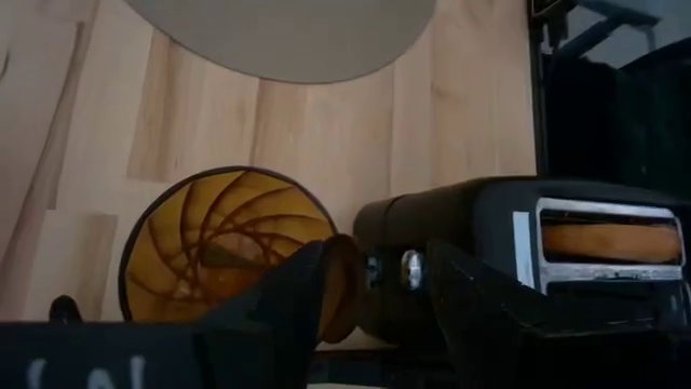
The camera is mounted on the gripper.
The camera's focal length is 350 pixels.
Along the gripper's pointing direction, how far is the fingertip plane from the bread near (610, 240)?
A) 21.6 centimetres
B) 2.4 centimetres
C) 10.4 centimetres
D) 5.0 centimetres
C)
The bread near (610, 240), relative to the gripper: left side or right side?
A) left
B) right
B)
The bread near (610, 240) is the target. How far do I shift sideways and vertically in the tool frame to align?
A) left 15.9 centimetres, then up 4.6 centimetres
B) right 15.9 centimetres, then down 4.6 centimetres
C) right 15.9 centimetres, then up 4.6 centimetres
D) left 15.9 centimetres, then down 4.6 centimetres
B)
